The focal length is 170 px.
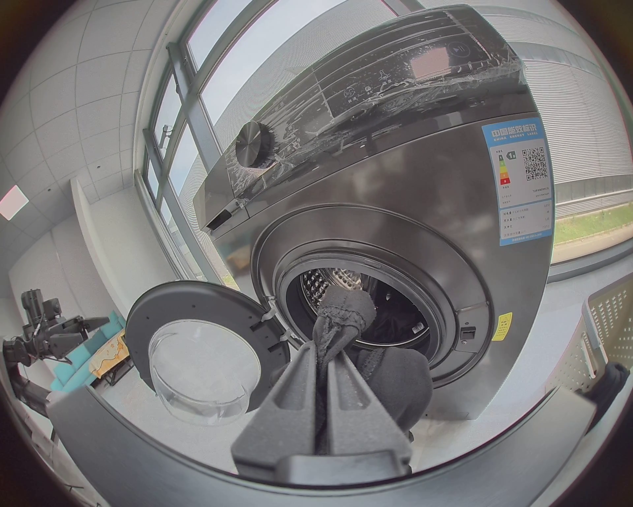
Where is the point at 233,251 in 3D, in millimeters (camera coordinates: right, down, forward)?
(-184, -4, 356)

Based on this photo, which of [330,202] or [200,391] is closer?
[330,202]

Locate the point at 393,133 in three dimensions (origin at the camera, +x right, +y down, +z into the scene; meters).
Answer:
(0.066, -0.103, 0.121)

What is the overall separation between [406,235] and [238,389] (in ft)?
1.755

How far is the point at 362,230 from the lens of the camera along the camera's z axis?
0.635 feet

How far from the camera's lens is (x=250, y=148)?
0.184 metres

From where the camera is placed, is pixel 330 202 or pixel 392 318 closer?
pixel 330 202

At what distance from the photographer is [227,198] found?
263 millimetres

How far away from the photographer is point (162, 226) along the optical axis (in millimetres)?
2630

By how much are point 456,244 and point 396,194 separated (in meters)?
0.078

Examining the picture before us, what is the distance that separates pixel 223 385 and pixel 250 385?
0.074 m

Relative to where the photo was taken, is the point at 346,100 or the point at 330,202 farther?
the point at 330,202

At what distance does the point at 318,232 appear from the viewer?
0.228m

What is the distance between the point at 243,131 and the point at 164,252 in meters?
3.949

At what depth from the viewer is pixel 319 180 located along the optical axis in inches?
7.05

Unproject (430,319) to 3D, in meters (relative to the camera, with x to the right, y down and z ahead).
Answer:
(0.154, 0.089, 0.198)

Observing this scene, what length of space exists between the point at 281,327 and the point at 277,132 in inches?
16.37

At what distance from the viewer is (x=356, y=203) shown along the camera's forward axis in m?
0.175

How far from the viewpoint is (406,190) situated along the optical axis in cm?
14.3

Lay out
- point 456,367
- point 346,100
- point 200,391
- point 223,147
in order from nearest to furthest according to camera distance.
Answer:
point 346,100 < point 456,367 < point 200,391 < point 223,147

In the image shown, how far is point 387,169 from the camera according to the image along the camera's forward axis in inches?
5.56

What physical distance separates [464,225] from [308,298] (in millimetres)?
382

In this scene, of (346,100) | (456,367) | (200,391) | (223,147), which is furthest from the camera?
(223,147)
